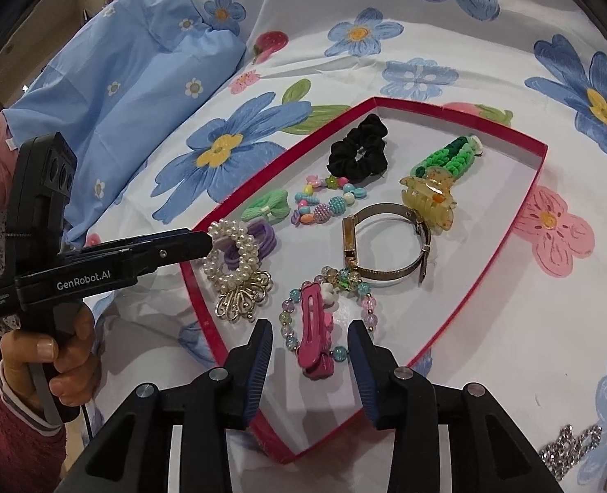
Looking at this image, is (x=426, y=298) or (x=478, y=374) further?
(x=426, y=298)

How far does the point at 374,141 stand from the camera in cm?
21.5

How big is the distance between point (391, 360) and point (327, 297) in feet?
0.23

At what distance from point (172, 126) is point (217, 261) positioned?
0.46m

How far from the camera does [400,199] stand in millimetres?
186

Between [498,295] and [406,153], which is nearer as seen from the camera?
[498,295]

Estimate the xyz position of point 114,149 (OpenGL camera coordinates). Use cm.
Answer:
(-42.6, 22.5, -42.1)

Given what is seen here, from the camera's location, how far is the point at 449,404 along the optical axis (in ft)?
0.20

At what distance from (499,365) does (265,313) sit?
0.15 meters

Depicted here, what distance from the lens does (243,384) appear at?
0.07 metres

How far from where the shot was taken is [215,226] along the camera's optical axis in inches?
8.06

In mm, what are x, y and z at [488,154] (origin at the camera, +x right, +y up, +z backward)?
(166, 87, -173)

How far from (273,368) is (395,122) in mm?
271

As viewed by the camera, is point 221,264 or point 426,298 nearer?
point 426,298

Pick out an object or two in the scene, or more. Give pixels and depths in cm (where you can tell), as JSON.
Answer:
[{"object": "black scrunchie", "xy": [357, 150], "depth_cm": 22.5}, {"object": "silver chain", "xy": [568, 449]}, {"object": "pink hair clip", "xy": [316, 332], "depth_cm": 13.3}, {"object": "green knitted band", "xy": [449, 160]}, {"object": "red tray", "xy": [503, 226], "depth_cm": 13.4}, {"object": "pearl bracelet", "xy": [230, 254]}]

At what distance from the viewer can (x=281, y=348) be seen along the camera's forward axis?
0.494 feet

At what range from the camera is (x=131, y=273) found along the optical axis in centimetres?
10.7

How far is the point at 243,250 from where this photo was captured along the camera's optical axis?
0.634 feet
